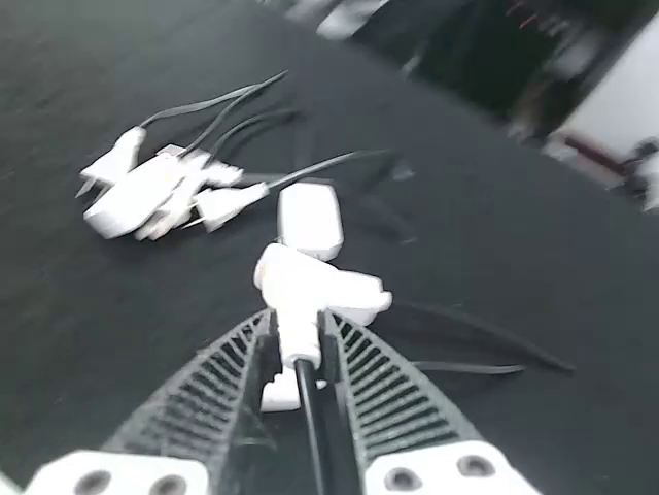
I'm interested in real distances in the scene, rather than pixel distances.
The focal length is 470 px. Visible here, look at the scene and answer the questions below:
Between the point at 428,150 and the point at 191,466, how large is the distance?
333 mm

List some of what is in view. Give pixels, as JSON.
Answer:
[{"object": "white two-prong plug", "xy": [297, 310]}, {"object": "white outlet block", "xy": [335, 292]}]

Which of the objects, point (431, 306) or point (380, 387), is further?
point (431, 306)

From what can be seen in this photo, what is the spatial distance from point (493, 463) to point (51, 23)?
411 millimetres

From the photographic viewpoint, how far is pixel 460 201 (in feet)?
1.143

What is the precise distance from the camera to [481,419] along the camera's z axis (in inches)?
10.37

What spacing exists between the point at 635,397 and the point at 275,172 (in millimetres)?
274

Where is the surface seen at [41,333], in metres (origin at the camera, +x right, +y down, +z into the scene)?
(-0.140, 0.045, 0.233)

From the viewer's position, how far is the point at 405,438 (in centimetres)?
8.4

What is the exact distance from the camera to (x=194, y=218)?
289 mm

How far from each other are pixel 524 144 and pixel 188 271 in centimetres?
29.8

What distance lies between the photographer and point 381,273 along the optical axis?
0.300m

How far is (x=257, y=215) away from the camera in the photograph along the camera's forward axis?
11.89 inches

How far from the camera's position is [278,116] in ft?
1.163

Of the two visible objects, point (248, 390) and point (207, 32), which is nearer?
point (248, 390)

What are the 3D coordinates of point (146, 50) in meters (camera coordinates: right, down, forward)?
(-0.135, -0.147, 0.358)

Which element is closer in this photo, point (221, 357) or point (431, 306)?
point (221, 357)

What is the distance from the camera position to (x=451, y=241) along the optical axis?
325 mm
